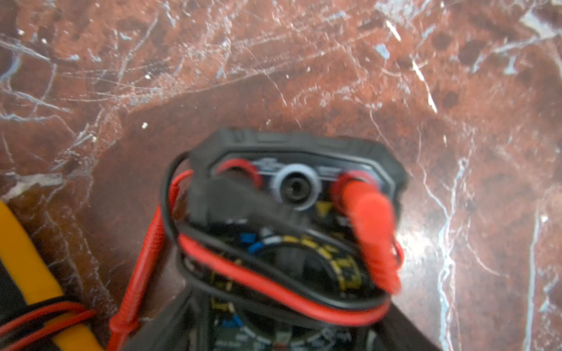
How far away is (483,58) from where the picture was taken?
101 mm

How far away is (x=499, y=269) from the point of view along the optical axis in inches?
3.93

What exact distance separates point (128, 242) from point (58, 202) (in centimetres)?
4.6

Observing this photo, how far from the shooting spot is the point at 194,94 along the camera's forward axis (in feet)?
0.36

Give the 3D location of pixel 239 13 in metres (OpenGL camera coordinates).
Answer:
(-0.022, 0.082, -0.108)

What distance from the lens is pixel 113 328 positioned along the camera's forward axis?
0.336ft

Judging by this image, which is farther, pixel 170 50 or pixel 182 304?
pixel 170 50

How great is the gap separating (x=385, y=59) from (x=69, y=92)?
0.18 metres

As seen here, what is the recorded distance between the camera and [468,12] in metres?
0.10

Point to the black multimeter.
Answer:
(291,185)

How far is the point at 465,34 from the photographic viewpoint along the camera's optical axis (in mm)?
102

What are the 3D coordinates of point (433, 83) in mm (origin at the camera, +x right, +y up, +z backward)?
(80, 44, -102)

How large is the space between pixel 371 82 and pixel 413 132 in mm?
33

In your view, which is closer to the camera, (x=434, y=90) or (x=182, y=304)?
(x=182, y=304)

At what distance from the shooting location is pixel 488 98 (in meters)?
0.10

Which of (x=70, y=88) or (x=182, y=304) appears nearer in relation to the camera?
(x=182, y=304)

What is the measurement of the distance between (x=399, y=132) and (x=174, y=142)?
0.398 ft

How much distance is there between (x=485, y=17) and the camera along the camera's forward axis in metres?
0.10
